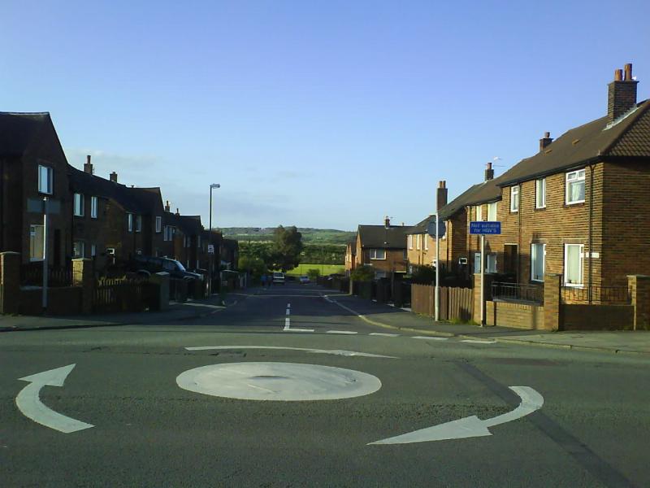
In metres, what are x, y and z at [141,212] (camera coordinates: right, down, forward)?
(-14.75, -2.52, 51.22)

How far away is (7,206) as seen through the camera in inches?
1115

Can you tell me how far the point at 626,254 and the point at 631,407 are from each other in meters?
13.9

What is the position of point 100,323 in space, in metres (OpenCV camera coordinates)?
(-7.13, 2.51, 20.19)

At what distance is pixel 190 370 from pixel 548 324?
1200 cm

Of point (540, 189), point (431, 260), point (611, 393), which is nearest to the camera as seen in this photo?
point (611, 393)

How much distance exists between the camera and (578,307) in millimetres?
18781

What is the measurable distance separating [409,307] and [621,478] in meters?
27.0

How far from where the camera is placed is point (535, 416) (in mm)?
8016

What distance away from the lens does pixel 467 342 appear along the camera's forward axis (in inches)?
660

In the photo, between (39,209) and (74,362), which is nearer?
(74,362)

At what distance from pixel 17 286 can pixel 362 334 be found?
11102mm

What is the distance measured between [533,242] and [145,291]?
647 inches

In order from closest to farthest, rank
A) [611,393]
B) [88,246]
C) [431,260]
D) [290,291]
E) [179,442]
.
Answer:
[179,442]
[611,393]
[88,246]
[431,260]
[290,291]

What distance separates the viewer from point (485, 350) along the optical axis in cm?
1460

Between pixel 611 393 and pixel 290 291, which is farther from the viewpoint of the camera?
pixel 290 291

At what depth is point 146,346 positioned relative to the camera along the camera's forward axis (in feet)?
44.6

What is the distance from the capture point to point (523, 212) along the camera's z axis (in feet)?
91.7

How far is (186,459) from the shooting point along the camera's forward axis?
19.8 ft

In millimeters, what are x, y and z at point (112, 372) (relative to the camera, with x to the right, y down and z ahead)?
(-3411, 2068, 10211)

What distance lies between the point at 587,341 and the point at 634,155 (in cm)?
802

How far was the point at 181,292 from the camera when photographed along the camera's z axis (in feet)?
116

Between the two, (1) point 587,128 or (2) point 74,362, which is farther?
(1) point 587,128
